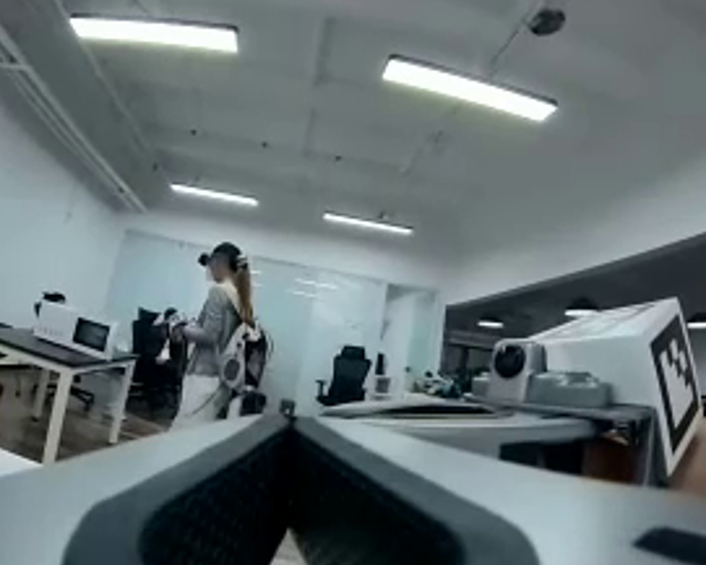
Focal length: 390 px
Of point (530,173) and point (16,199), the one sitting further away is point (530,173).
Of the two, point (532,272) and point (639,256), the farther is point (532,272).
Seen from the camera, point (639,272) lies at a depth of 3.47 metres.
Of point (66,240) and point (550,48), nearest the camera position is point (550,48).
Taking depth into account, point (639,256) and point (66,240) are 6.34 metres apart.
